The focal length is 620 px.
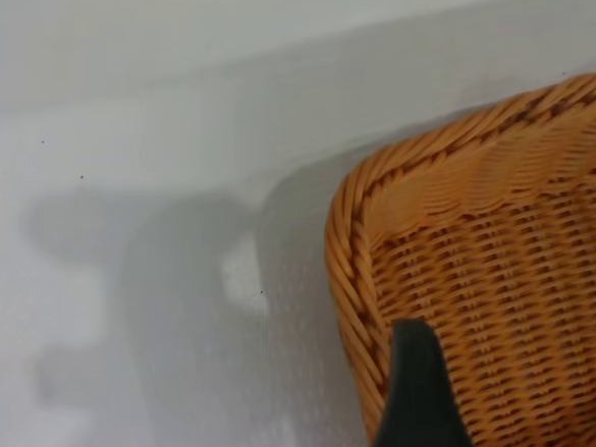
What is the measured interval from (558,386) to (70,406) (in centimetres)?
21.8

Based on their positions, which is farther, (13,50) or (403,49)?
(403,49)

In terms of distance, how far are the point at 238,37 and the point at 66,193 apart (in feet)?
0.357

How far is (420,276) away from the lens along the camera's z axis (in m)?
0.299

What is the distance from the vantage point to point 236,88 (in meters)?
0.301

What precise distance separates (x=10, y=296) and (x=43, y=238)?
1.10 inches

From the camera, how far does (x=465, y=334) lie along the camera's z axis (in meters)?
0.301

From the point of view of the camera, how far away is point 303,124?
307 mm

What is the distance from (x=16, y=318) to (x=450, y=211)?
0.660 ft

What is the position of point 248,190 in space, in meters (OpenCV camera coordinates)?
(-0.024, -0.016, 0.298)

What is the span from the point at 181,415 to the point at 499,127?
0.606ft

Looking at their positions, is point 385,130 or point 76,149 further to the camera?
point 385,130

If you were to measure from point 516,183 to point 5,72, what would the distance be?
0.778 feet

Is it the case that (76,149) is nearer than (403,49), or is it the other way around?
(76,149)

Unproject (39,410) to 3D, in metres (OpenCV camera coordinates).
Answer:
(-0.111, 0.080, 0.272)

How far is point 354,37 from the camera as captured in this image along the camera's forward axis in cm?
31.6

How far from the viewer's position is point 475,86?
330 mm

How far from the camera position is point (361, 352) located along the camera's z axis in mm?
209

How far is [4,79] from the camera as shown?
27.7 cm

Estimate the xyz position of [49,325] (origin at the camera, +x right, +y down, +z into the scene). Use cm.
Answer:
(-10.8, 4.4, 27.5)

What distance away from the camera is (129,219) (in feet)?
0.935
